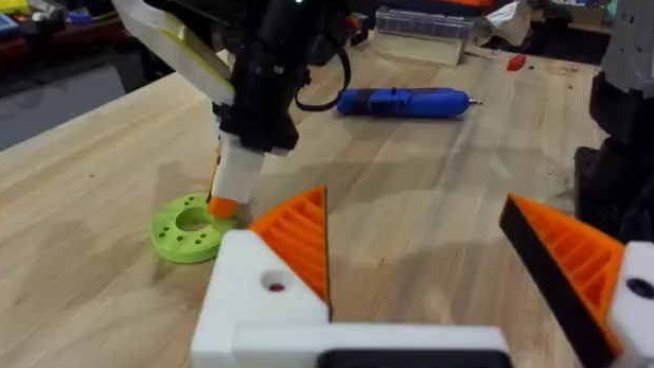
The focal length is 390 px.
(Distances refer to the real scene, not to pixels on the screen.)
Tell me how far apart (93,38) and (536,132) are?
1.45 metres

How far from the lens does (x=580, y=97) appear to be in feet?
2.27

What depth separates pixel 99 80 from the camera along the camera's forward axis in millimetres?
1462

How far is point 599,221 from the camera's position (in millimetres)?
410

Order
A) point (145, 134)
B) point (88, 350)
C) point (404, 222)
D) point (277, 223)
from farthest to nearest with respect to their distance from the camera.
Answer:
point (145, 134), point (404, 222), point (88, 350), point (277, 223)

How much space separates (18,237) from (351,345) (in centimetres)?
44.5

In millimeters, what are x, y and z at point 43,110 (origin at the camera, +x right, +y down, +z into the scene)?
(-1000, -258, 1364)

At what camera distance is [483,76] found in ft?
2.50

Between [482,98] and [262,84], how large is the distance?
1.659 feet

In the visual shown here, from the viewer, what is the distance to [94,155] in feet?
1.72

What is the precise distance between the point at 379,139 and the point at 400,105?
73 millimetres

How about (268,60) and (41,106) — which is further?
(41,106)

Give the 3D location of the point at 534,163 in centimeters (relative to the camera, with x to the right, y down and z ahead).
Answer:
(28.1, -2.7, 52.2)

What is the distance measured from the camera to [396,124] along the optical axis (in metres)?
0.60

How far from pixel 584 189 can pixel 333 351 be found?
0.46 meters

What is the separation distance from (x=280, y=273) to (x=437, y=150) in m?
0.45

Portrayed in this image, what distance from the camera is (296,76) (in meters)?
0.31

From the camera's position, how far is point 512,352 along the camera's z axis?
0.31 m

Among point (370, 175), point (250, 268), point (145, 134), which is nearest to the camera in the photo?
point (250, 268)

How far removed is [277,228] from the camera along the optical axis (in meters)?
0.17

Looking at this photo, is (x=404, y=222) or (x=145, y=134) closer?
(x=404, y=222)

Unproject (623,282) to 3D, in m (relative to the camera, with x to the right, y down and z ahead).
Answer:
(0.109, 0.036, 0.141)

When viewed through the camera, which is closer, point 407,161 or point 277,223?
point 277,223
